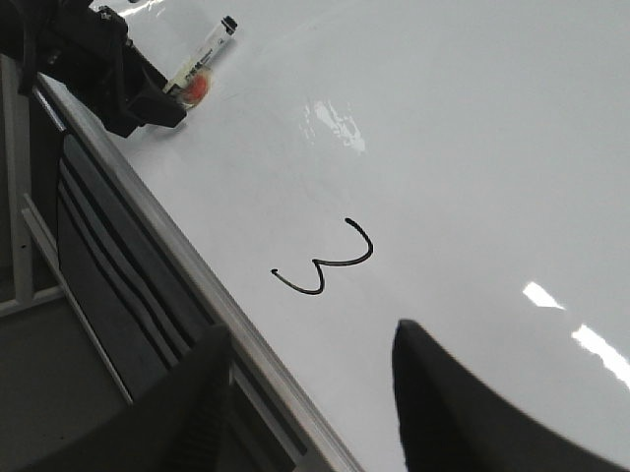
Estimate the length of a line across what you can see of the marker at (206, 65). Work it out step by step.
Physical span ≈ 8.4 cm
Edges: (177, 99), (234, 33)
Span in pixels = √((234 − 177)² + (99 − 33)²) = 87 px
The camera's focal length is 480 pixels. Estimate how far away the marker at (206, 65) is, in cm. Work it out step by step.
Depth = focal length × physical span ÷ span in pixels = 480 × 8.4 ÷ 87 = 46.3 cm
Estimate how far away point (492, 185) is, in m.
0.33
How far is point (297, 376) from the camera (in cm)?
37.9
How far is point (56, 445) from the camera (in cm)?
104.6
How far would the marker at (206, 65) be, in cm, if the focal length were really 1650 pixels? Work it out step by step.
Depth = focal length × physical span ÷ span in pixels = 1650 × 8.4 ÷ 87 = 159.3 cm
